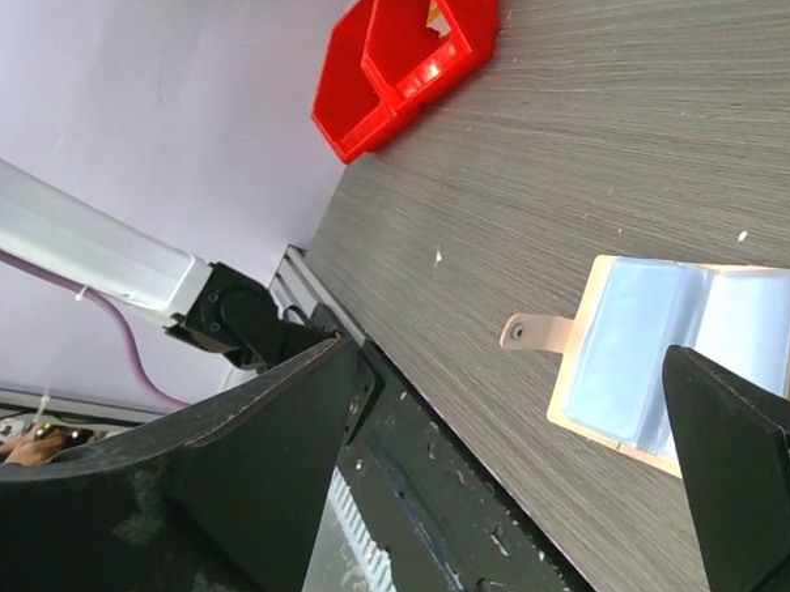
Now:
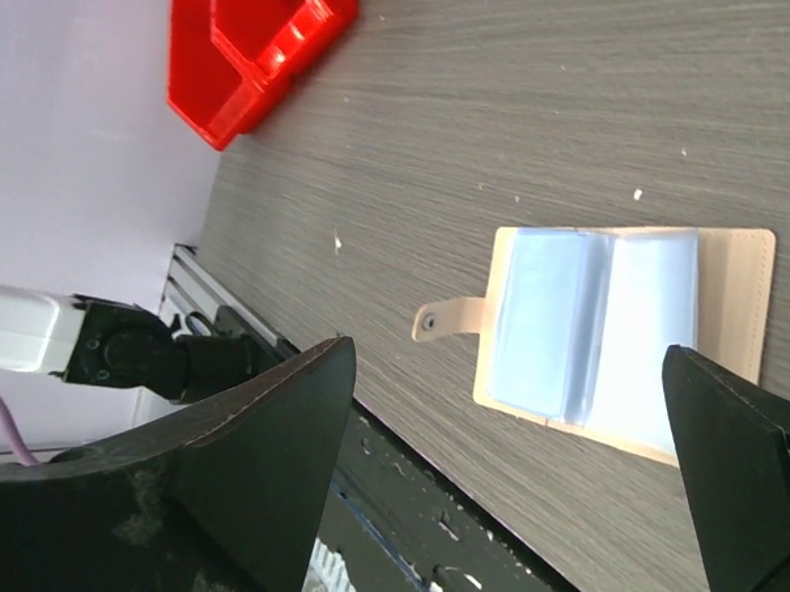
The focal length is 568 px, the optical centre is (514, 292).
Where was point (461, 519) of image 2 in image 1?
[514, 535]
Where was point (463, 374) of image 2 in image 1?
[540, 391]
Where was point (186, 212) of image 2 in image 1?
[304, 216]
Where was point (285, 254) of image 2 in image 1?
[387, 262]
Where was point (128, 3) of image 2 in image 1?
[296, 30]
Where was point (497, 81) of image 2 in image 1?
[616, 121]
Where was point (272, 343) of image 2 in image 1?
[359, 342]
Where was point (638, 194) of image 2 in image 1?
[744, 235]
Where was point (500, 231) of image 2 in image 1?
[598, 259]
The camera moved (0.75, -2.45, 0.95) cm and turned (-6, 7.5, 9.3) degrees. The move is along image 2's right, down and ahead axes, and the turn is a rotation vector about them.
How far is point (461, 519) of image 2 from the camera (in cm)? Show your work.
Match in image 1: (514, 535)
Lens distortion: small
With the camera's turn undone = (514, 535) rotated by (6, -7.5, -9.3) degrees = (474, 471)
Parallax in y = 471 - 519 = -48 px
Pixels from centre = 471 - 292 = 179 px
Depth = (focal length * move down - pixels from centre * move ahead) / parallax = (568 * (-2.45) - 179 * 0.95) / (-48) = (-1391.6 - 170.05) / (-48) = -1561.65 / (-48) = 32.5 cm
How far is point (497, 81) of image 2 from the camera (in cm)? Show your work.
Match in image 1: (616, 121)
Lens distortion: small
With the camera's turn undone = (616, 121) rotated by (6, -7.5, -9.3) degrees = (509, 48)
Parallax in y = 48 - 81 = -33 px
Pixels from centre = 48 - 292 = -244 px
Depth = (focal length * move down - pixels from centre * move ahead) / parallax = (568 * (-2.45) - (-244) * 0.95) / (-33) = (-1391.6 - (-231.8)) / (-33) = -1159.8 / (-33) = 35.1 cm
